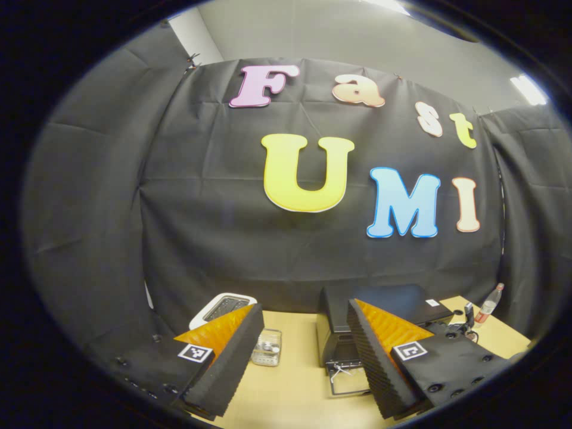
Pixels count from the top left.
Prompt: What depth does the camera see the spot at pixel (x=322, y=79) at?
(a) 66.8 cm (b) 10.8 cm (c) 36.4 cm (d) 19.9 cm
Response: a

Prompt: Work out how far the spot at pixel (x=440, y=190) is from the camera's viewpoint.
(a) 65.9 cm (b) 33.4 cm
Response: a

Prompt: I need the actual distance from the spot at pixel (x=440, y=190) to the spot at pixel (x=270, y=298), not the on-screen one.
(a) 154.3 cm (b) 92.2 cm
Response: b

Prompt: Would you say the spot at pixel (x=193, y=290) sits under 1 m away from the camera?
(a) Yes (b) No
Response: a

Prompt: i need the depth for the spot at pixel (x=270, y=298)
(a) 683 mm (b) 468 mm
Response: a

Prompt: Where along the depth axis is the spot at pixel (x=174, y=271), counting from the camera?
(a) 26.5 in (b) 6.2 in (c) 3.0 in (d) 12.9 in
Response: a

